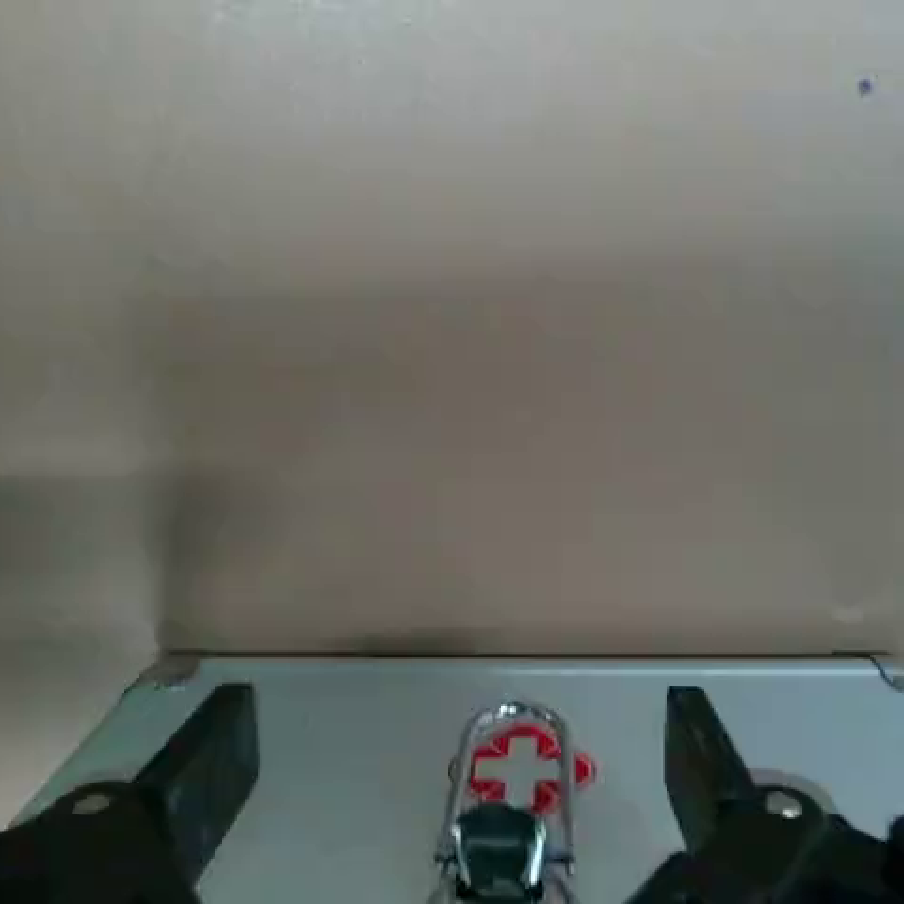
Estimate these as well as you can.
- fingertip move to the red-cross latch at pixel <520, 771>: Right: 1.2 cm; down: 2.4 cm; forward: 1.4 cm.
